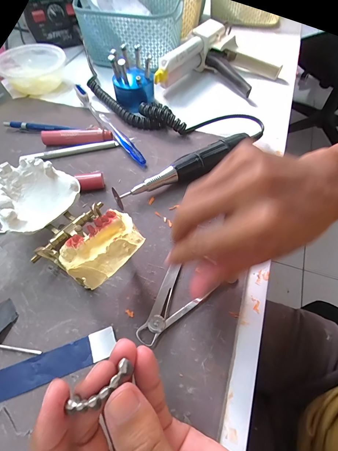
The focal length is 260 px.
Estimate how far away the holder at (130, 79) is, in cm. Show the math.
Opposite edges: (124, 44), (138, 113)
Actual size across the line of sight ≈ 10.1 cm
Size in pixels = √((138 − 124)² + (113 − 44)²) = 70 px
Distance from the camera = focal length × actual size ÷ size in pixels = 260 × 10.1 ÷ 70 = 37.5 cm
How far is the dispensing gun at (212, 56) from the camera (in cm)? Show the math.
Opposite edges: (159, 59), (279, 72)
Actual size across the line of sight ≈ 19.1 cm
Size in pixels = √((279 − 159)² + (72 − 59)²) = 121 px
Distance from the camera = focal length × actual size ÷ size in pixels = 260 × 19.1 ÷ 121 = 41.0 cm
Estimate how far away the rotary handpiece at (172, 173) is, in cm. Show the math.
Opposite edges: (113, 196), (248, 136)
Actual size across the line of sight ≈ 16.6 cm
Size in pixels = √((248 − 113)² + (196 − 136)²) = 148 px
Distance from the camera = focal length × actual size ÷ size in pixels = 260 × 16.6 ÷ 148 = 29.2 cm
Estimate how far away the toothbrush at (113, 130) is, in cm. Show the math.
Opposite edges: (74, 86), (146, 166)
Actual size across the line of sight ≈ 14.4 cm
Size in pixels = √((146 − 74)² + (166 − 86)²) = 108 px
Distance from the camera = focal length × actual size ÷ size in pixels = 260 × 14.4 ÷ 108 = 34.7 cm
